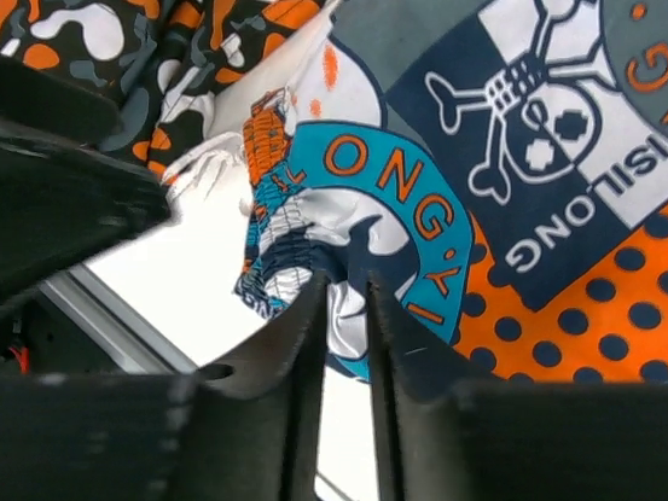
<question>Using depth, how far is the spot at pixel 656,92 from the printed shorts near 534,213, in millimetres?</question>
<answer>74 millimetres</answer>
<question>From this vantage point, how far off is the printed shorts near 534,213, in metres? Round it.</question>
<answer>0.22 metres</answer>
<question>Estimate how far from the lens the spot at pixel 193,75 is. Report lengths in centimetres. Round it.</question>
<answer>28 centimetres</answer>
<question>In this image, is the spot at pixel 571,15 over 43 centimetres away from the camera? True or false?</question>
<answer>false</answer>
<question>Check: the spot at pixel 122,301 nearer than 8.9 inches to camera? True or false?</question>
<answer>false</answer>
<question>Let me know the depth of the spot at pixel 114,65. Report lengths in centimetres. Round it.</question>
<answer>29 centimetres</answer>
